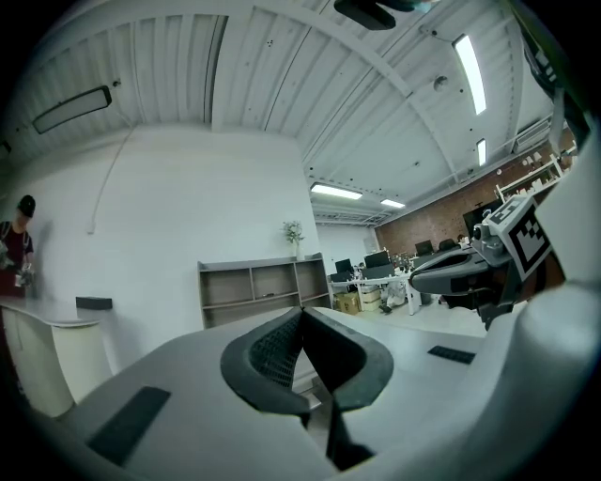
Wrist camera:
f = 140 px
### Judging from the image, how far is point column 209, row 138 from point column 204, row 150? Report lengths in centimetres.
20.2 centimetres

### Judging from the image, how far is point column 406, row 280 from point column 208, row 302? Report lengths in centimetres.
294.9 centimetres

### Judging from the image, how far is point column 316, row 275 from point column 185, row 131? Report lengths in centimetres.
201.6 centimetres

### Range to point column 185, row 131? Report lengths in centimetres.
104.1 centimetres

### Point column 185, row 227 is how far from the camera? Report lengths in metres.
0.875 metres

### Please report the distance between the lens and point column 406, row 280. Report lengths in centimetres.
221.4 centimetres

